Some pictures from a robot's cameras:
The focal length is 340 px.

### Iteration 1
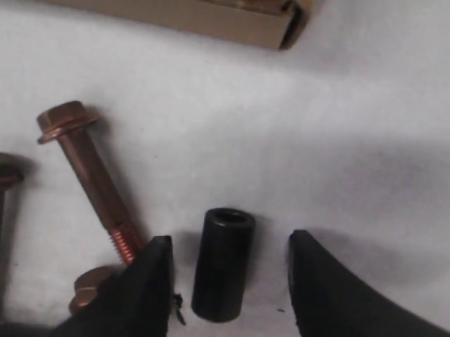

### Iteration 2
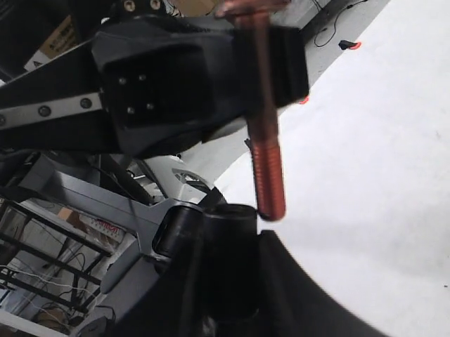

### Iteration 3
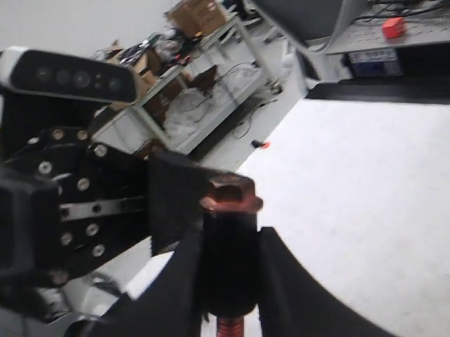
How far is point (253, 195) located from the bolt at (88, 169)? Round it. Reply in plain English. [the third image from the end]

Around 0.05 m.

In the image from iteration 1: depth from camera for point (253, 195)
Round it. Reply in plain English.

Somewhere near 0.12 m.

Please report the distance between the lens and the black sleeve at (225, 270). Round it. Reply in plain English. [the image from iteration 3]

Roughly 0.10 m.

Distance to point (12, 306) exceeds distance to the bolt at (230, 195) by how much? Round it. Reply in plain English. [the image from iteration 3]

Point (12, 306) sits 0.11 m further back.

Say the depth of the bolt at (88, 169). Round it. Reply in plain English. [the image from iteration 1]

I'd estimate 0.11 m.

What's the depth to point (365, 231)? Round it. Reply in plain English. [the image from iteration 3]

Looks like 0.52 m.

